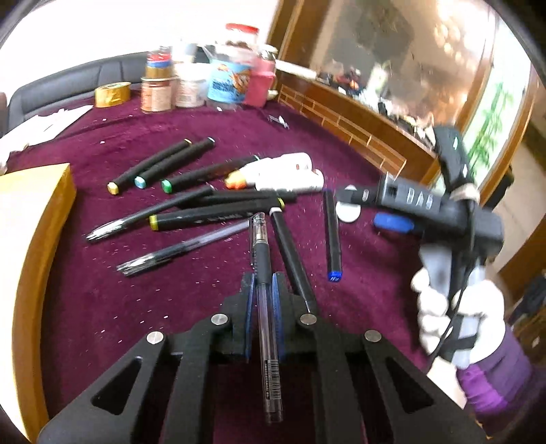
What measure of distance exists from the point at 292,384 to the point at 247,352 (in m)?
0.094

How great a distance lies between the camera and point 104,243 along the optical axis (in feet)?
0.514

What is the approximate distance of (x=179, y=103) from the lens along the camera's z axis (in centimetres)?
40.7

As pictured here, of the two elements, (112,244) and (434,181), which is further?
(434,181)

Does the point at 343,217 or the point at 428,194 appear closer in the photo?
the point at 428,194

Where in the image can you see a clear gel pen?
(264, 290)

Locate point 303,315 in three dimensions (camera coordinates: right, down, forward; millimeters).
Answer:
(17, 37, 81)

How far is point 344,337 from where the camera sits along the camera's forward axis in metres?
0.071

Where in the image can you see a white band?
(290, 256)

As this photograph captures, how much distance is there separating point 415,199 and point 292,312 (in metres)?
0.117

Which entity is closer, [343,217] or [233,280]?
[233,280]

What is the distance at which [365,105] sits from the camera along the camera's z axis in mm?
799

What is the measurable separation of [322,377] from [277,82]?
5.357 ft

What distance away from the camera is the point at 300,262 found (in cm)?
18.7

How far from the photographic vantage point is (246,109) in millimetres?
481

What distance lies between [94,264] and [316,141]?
1.436 feet

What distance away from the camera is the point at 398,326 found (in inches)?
6.84

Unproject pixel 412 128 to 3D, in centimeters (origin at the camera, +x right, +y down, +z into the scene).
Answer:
(69.7, -44.6, 72.2)

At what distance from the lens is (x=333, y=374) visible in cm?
5.0
